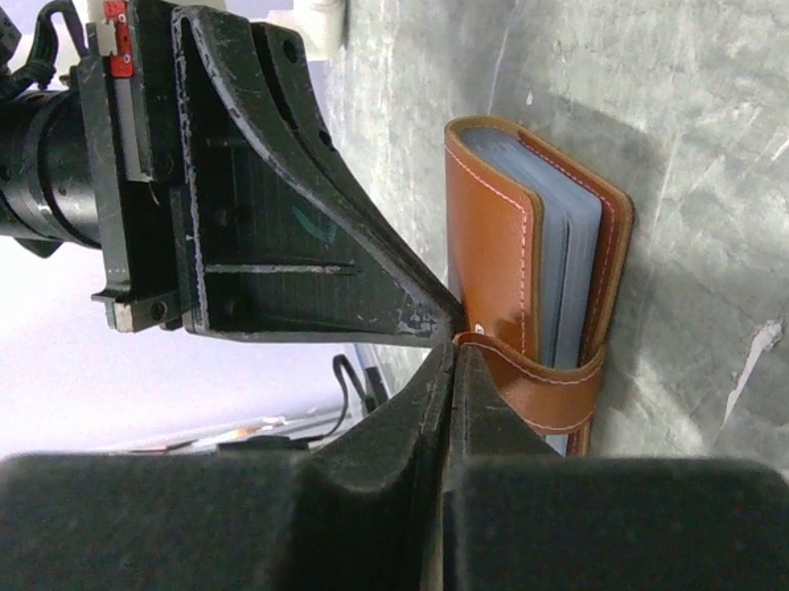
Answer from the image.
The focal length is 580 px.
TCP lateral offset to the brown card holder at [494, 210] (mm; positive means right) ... 9
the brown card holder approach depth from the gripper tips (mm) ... 22
